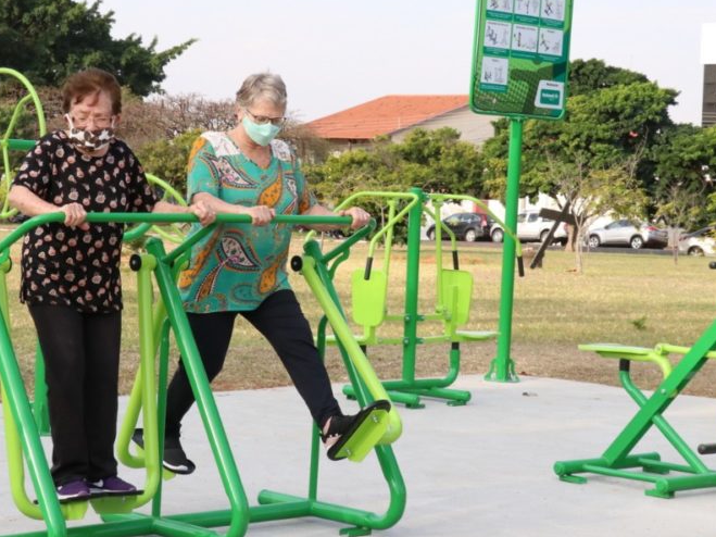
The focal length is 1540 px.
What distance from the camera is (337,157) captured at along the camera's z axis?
160 feet

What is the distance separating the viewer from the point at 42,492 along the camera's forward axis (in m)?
4.40

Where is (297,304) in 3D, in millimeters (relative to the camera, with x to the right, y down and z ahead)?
(-215, 129, 5433)

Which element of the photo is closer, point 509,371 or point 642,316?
point 509,371

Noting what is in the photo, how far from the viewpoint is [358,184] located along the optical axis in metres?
41.3

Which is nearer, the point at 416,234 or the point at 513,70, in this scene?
the point at 416,234

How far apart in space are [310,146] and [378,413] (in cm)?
5403

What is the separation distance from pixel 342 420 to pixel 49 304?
1041mm

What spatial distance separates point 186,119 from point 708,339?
48714 millimetres

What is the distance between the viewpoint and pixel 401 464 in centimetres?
686

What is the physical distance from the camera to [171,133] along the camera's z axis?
54066mm

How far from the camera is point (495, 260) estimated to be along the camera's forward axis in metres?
37.1

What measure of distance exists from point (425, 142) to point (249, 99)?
5167 cm

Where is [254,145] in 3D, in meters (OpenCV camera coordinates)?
(-0.36, -0.43, 5.38)

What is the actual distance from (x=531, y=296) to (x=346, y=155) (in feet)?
84.7

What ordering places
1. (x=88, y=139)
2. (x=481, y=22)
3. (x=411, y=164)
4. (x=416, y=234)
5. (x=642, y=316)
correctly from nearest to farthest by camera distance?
1. (x=88, y=139)
2. (x=416, y=234)
3. (x=481, y=22)
4. (x=642, y=316)
5. (x=411, y=164)

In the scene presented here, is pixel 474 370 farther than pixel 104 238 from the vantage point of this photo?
Yes

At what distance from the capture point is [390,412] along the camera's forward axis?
491 cm

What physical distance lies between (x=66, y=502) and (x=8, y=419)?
32 centimetres

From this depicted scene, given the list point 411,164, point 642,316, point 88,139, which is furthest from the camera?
point 411,164

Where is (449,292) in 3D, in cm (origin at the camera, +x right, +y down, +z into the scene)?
(58, 15, 970)

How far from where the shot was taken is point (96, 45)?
204 feet

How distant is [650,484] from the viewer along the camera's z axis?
21.6 ft
